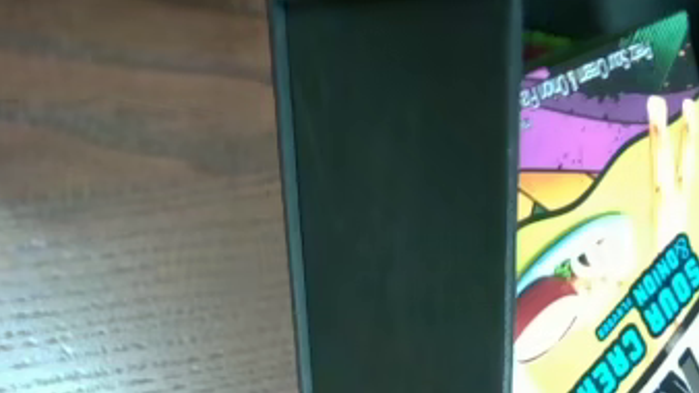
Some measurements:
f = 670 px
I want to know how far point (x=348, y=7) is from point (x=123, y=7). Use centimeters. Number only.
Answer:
4.9
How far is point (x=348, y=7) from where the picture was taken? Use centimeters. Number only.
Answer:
12.8
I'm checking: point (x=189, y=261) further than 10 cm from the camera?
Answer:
Yep
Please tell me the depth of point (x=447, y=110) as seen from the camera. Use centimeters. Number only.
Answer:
10.7
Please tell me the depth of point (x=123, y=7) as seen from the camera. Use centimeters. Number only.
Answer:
14.2
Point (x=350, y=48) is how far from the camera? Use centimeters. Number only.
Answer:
13.1
